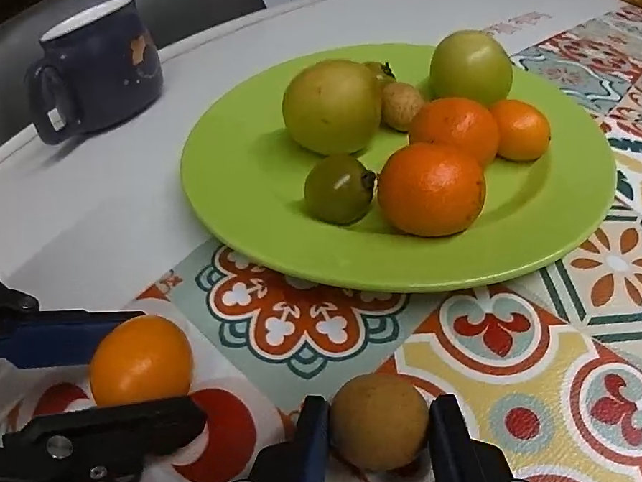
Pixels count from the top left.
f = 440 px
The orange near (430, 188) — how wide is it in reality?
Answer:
About 4.0 cm.
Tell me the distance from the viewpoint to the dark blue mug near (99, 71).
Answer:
About 23.1 cm.
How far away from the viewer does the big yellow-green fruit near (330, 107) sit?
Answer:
About 18.5 cm.
